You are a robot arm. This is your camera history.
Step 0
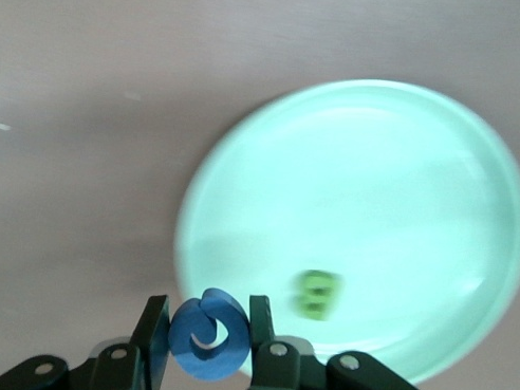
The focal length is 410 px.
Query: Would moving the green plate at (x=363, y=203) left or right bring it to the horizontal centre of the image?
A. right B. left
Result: B
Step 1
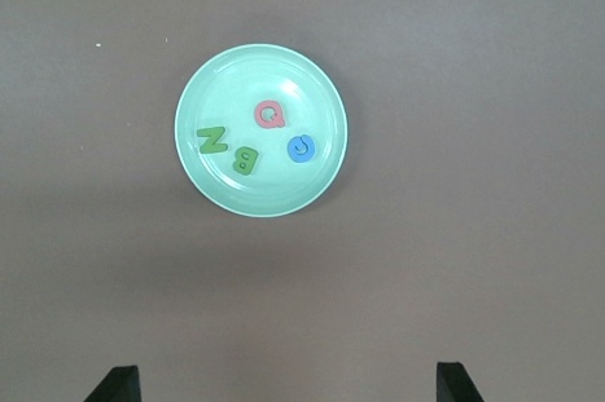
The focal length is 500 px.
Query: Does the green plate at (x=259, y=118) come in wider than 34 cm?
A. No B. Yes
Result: A
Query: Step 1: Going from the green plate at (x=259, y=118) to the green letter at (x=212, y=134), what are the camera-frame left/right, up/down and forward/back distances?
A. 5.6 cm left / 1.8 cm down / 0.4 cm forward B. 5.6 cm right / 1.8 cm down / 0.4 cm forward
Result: A
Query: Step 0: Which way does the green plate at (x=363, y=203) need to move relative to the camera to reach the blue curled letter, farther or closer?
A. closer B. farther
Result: A
